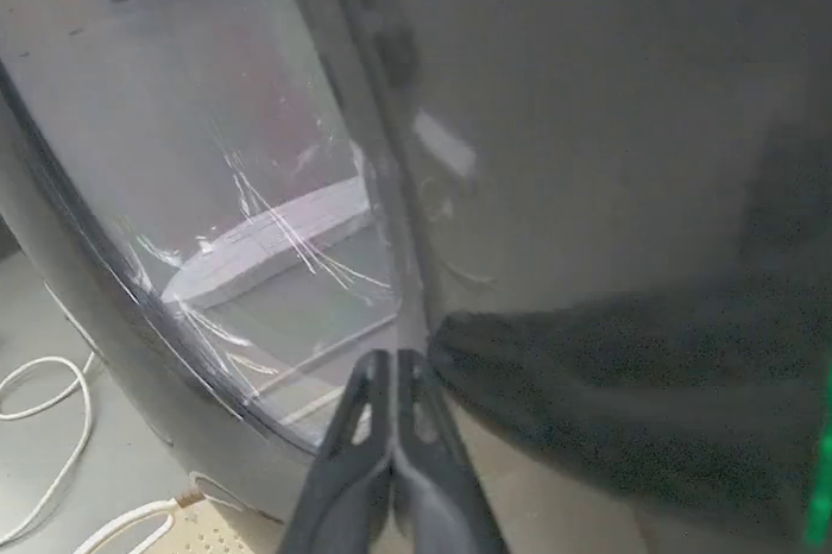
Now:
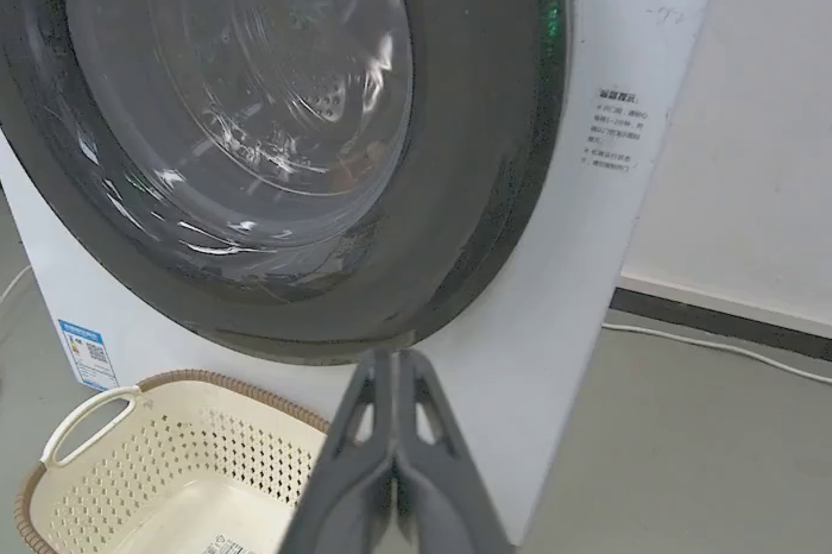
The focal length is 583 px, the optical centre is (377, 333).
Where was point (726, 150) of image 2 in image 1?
out of view
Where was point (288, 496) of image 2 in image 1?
out of view
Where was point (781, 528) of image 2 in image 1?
out of view
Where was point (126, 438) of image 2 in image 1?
out of view
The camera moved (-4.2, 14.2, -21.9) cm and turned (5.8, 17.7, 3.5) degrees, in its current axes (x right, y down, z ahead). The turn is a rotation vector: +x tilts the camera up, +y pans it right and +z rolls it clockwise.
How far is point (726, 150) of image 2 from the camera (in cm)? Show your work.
Match in image 1: out of view, so can't triangulate
Estimated depth: about 80.2 cm
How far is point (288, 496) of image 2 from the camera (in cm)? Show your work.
Match in image 1: out of view, so can't triangulate
Estimated depth: about 66.3 cm
